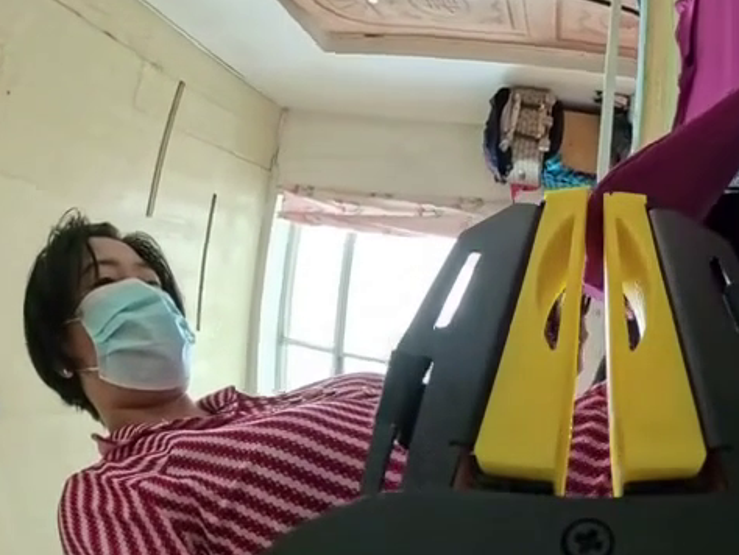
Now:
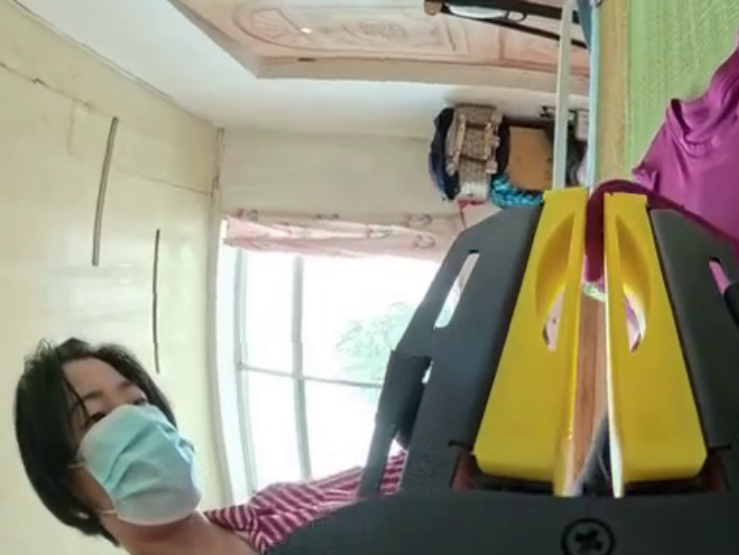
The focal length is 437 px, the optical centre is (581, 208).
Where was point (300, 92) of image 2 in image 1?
[363, 69]
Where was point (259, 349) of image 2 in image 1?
[302, 323]
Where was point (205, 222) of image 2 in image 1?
[261, 195]
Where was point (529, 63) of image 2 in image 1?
[583, 43]
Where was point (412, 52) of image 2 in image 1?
[473, 29]
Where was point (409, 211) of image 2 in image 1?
[461, 194]
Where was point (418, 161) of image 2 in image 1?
[472, 144]
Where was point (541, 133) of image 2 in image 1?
[593, 116]
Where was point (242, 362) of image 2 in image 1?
[284, 335]
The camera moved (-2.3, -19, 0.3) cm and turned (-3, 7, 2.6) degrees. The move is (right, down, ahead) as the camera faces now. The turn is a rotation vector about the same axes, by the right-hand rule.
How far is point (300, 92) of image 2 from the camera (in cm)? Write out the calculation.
In image 1: (363, 69)
Lens distortion: too large to triangulate
Depth ≈ 176.8 cm
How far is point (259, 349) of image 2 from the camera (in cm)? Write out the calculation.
In image 1: (302, 323)
Lens distortion: too large to triangulate
Depth ≈ 233.8 cm
